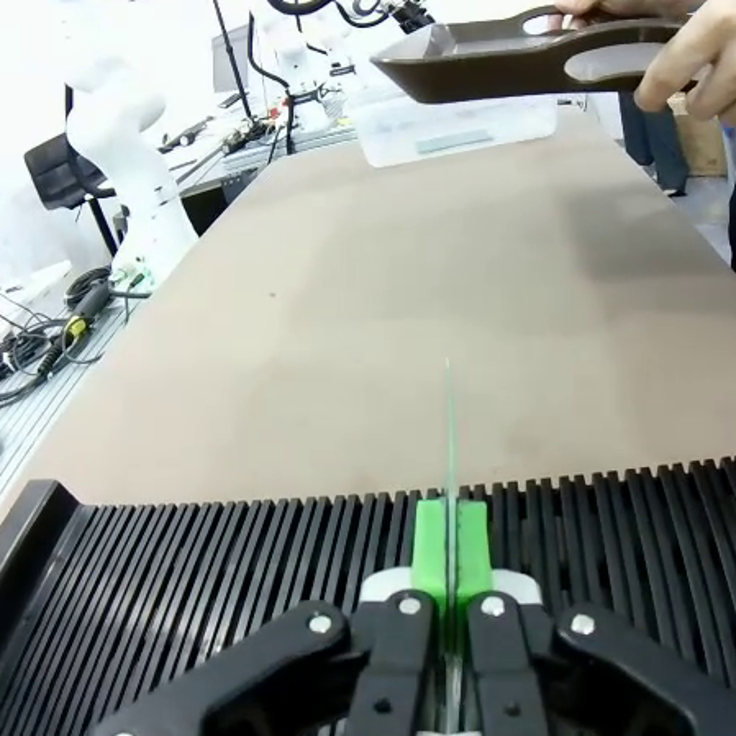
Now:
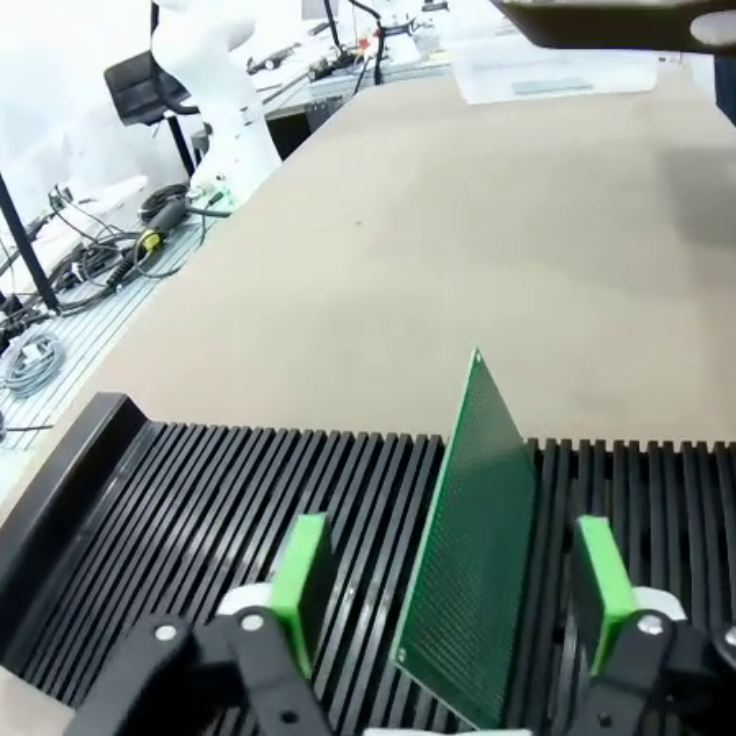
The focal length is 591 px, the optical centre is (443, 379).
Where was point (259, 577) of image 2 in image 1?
[194, 647]
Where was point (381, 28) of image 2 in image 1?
[290, 97]
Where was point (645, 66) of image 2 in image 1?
[544, 111]
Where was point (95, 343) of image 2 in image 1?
[31, 432]
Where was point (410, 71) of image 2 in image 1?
[321, 138]
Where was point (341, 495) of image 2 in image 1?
[265, 563]
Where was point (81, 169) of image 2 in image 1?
[6, 257]
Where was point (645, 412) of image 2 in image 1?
[562, 448]
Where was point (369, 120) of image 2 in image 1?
[281, 190]
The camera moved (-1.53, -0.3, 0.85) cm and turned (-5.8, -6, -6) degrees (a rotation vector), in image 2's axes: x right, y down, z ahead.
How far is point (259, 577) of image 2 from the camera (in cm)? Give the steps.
Match in image 1: (194, 647)
Lens distortion: too large to triangulate
Estimated depth ≈ 24.4 cm
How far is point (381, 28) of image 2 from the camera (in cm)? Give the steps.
Match in image 1: (290, 97)
Lens distortion: too large to triangulate
Estimated depth ≈ 177.8 cm
